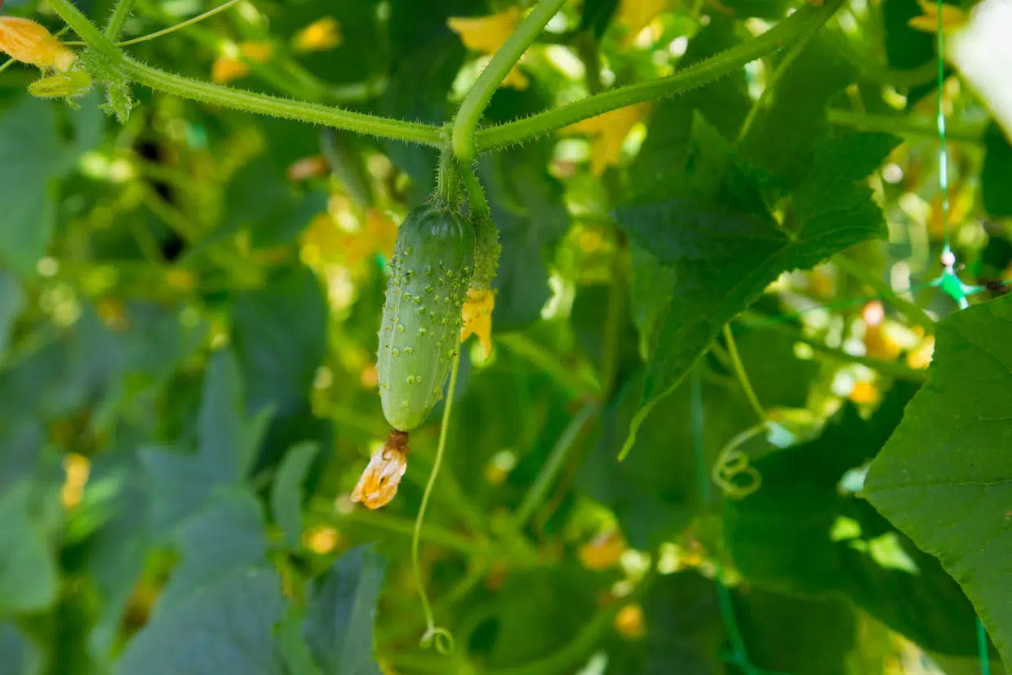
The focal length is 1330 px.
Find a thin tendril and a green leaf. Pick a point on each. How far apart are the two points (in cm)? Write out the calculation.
Thin tendril: pixel (432, 628), depth ≈ 46.2 cm
Green leaf: pixel (744, 246), depth ≈ 43.2 cm
Difference across the image ≈ 16.6 cm
Depth difference = 46.2 − 43.2 = 3.0 cm
Distance = √(difference across the image² + depth difference²) = √(16.6² + 3.0²) = 16.9 cm
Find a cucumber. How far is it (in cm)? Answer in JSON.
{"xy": [423, 311], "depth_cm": 38.4}
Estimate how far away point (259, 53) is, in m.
0.62
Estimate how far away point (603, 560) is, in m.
0.69
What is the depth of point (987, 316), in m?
0.38
